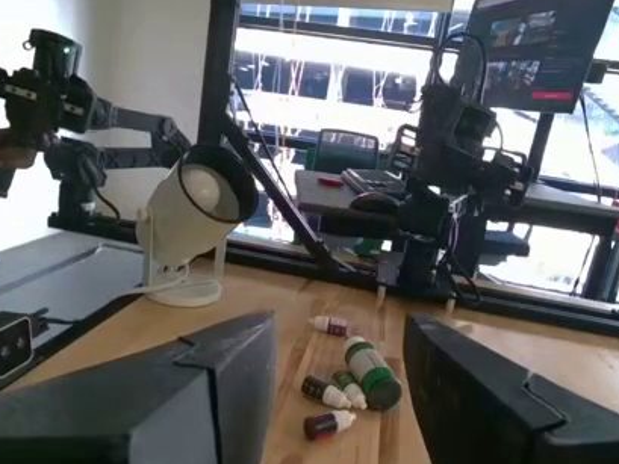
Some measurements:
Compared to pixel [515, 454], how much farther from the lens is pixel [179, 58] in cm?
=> about 281.3 cm
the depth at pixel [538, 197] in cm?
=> about 115.5 cm
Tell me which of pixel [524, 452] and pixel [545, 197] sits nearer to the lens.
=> pixel [524, 452]
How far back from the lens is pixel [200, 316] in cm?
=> about 59.9 cm
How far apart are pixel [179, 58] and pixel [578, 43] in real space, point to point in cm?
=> about 232.1 cm
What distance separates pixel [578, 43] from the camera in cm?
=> about 108.7 cm
